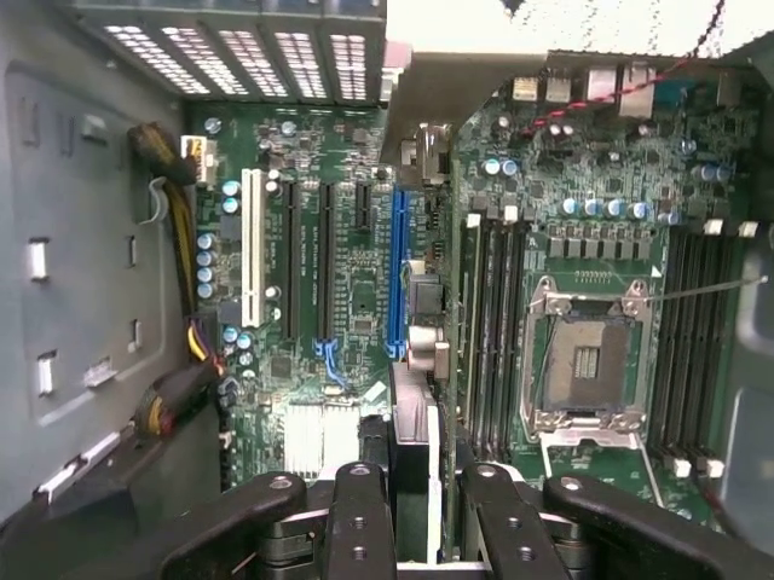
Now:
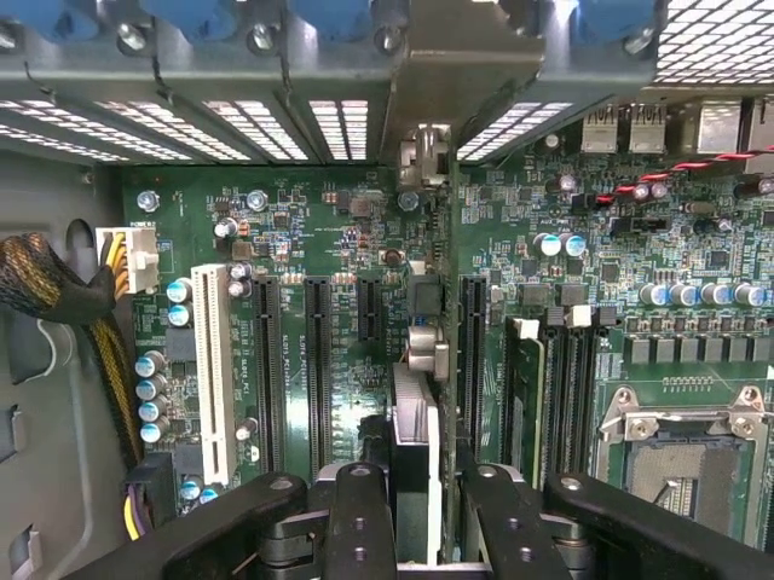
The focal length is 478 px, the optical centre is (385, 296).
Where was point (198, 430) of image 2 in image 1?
[239, 290]
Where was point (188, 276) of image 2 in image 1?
[238, 177]
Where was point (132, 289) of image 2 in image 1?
[203, 178]
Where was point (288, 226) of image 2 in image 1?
[309, 147]
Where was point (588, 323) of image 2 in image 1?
[515, 218]
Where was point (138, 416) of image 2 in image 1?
[196, 277]
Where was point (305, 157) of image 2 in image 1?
[325, 97]
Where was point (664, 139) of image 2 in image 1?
[570, 93]
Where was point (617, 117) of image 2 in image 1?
[538, 77]
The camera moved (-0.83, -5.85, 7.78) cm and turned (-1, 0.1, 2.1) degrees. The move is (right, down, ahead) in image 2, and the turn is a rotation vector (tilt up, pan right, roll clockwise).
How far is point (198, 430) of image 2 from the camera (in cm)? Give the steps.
Match in image 1: (239, 290)
Lens distortion: small
Without the rotation = (239, 290) rotated by (1, -0.1, -2.1) degrees = (238, 287)
Parallax in y = 287 - 430 = -143 px
Pixels from centre = 287 - 296 = -9 px
Depth = (focal length * move down - pixels from centre * move ahead) / parallax = (478 * (-5.85) - (-9) * 7.78) / (-143) = (-2796.3 - (-70.02)) / (-143) = -2726.28 / (-143) = 19.1 cm
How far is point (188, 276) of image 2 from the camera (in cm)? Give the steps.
Match in image 1: (238, 177)
Lens distortion: small
Without the rotation = (238, 177) rotated by (1, -0.1, -2.1) degrees = (232, 174)
Parallax in y = 174 - 276 = -102 px
Pixels from centre = 174 - 296 = -122 px
Depth = (focal length * move down - pixels from centre * move ahead) / parallax = (478 * (-5.85) - (-122) * 7.78) / (-102) = (-2796.3 - (-949.16)) / (-102) = -1847.14 / (-102) = 18.1 cm
